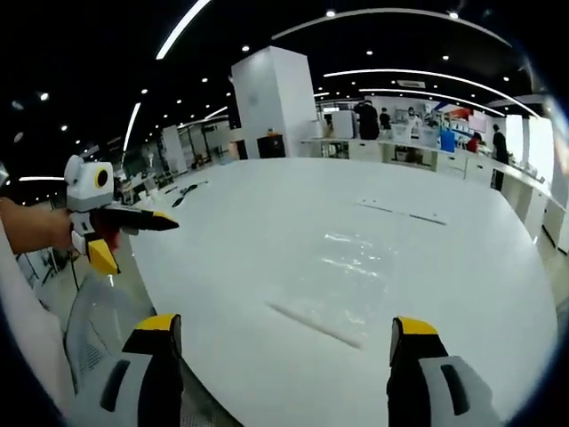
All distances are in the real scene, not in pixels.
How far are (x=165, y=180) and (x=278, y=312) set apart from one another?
6.138m

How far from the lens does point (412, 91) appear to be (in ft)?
12.340

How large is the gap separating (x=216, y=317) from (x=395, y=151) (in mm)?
5136

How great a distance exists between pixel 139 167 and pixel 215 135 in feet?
9.080

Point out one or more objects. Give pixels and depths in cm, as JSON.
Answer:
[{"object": "bag", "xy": [342, 276], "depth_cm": 31.1}, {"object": "white pillar", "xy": [276, 102], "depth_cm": 238.2}]

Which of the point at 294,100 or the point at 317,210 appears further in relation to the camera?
the point at 294,100

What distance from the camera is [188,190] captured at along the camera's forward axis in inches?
41.12

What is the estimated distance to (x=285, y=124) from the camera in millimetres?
2509

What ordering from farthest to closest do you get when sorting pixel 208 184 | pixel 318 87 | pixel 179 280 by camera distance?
pixel 318 87, pixel 208 184, pixel 179 280

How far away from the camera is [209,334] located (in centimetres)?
24.2

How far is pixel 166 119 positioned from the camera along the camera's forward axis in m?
4.398

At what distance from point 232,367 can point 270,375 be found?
54 mm

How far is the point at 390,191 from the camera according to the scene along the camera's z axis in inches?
22.92

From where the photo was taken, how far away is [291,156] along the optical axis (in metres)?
2.750

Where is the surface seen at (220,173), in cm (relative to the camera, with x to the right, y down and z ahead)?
(-47.7, -40.3, 128.3)

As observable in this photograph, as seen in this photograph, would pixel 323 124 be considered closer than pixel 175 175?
Yes

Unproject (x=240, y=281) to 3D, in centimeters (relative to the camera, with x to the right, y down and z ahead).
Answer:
(-8.6, 10.1, 33.9)

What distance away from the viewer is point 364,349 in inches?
7.52
